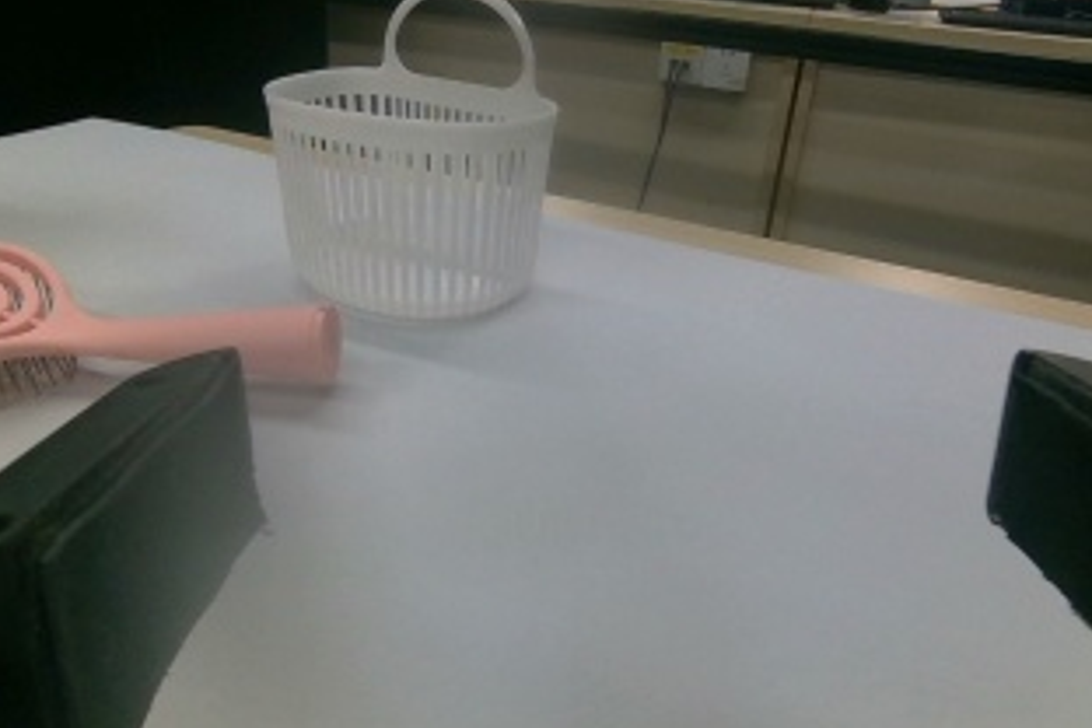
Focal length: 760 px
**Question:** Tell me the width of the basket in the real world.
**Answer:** roughly 12.4 cm

